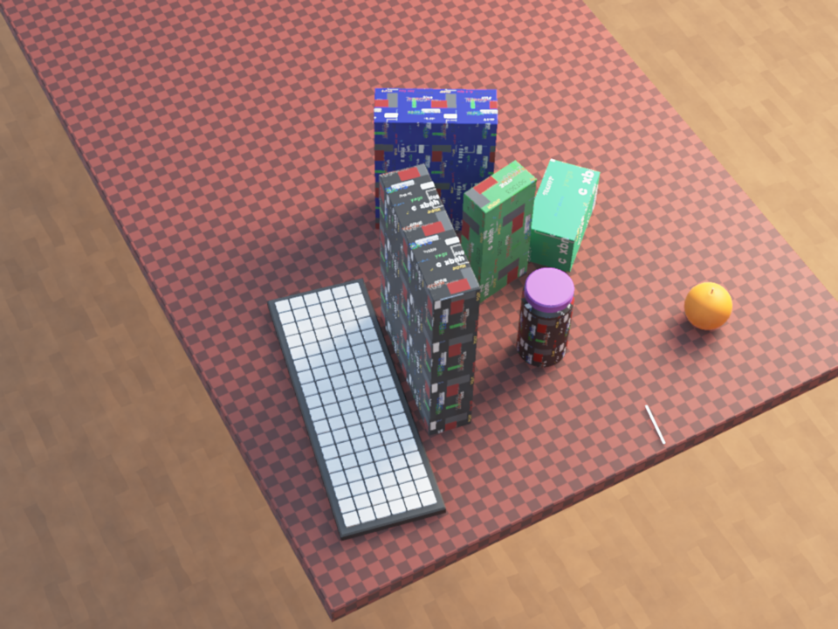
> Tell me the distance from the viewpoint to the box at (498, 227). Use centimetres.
197 centimeters
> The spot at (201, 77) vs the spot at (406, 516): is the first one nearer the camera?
No
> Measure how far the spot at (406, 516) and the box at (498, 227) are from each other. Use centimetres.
38 centimeters
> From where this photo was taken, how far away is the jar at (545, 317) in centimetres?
192 centimeters
